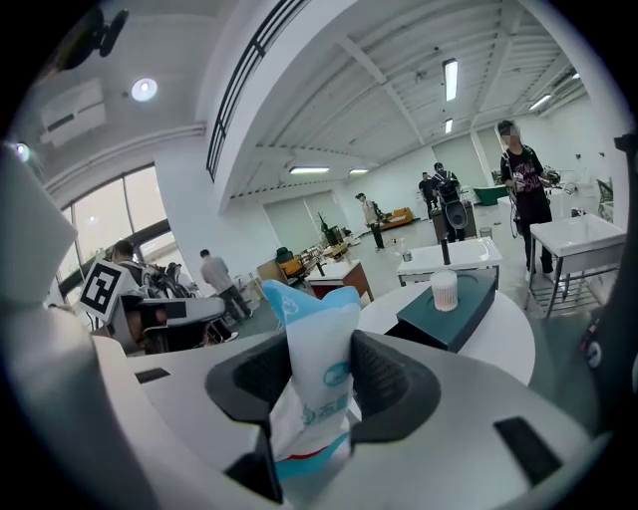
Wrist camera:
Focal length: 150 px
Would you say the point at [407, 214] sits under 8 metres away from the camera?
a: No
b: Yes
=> b
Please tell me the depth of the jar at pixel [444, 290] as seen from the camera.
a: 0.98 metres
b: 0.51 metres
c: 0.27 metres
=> c
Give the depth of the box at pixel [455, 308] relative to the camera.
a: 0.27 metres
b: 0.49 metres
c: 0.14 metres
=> a
